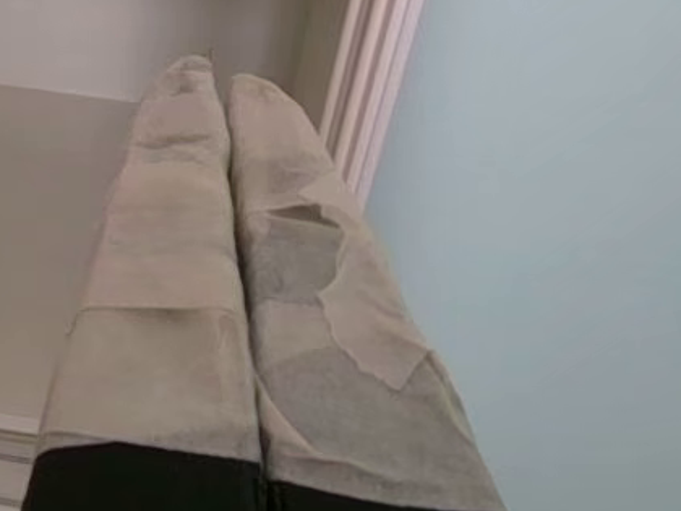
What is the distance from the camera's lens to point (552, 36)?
1.711 ft

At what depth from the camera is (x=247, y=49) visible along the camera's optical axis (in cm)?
115.4

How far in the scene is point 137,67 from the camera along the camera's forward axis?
45.61 inches

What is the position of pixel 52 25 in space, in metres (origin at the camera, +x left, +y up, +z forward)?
(0.323, 0.258, 1.123)

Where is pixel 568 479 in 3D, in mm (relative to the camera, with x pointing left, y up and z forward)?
(-142, -145, 747)

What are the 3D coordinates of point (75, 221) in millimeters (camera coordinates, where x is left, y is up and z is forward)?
(269, 33, 1028)

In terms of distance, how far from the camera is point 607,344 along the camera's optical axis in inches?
26.08

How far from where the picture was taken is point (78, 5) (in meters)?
1.110

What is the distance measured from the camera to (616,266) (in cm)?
62.1

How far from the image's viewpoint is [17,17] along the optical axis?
1.112 meters

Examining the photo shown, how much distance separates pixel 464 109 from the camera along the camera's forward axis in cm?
54.8

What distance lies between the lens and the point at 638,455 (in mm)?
727
